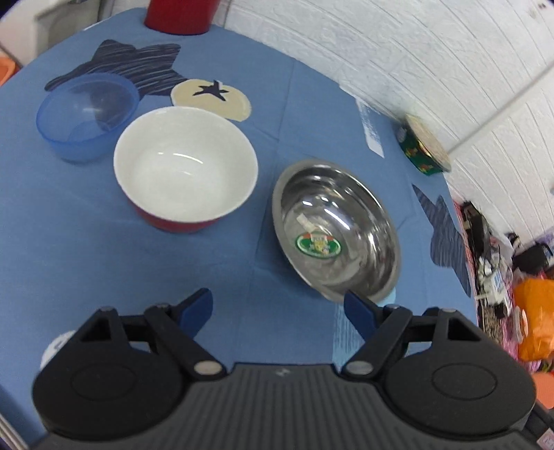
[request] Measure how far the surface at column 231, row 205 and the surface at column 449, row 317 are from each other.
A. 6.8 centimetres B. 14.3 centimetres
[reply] B
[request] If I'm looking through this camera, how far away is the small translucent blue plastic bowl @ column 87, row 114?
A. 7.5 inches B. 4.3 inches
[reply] A
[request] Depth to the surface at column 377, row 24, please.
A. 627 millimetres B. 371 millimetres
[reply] B
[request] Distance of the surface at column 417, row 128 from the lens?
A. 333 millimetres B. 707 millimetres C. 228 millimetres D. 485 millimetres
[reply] D
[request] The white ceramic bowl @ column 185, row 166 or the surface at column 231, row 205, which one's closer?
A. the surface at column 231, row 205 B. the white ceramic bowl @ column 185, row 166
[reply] A
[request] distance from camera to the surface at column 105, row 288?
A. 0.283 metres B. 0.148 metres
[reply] B
